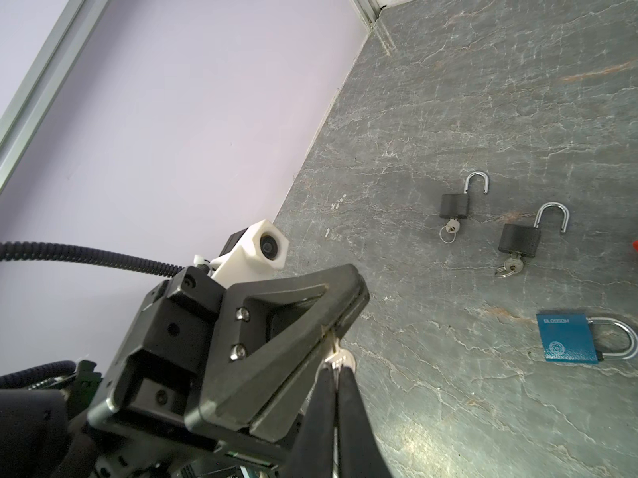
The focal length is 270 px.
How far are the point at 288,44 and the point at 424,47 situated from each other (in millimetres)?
270

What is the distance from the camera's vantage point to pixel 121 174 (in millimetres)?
456

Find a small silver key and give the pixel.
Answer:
(345, 359)

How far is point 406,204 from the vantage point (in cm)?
38.3

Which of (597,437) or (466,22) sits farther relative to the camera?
(466,22)

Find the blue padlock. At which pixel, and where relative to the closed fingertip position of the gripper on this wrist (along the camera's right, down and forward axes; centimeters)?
(568,337), offset (20.8, 3.1, 12.3)

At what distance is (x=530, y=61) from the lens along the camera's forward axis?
32.5 centimetres

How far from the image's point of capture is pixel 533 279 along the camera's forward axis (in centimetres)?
25.8

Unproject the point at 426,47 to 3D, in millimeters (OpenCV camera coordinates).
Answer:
(192, -319, 455)

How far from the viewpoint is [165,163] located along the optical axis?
48.6 cm

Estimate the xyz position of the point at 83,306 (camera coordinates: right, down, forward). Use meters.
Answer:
(-0.402, 0.108, 0.491)

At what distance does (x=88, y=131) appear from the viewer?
0.42 meters

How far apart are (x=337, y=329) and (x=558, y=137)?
33.3cm

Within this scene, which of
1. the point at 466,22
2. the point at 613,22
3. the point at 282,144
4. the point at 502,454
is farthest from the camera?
the point at 282,144

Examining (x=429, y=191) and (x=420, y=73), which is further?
(x=420, y=73)

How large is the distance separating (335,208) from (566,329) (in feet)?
1.12

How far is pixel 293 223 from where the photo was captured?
1.792 feet

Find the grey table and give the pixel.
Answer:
(528,90)

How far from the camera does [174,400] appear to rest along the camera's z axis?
0.391ft

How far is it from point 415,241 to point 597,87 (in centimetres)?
24.9
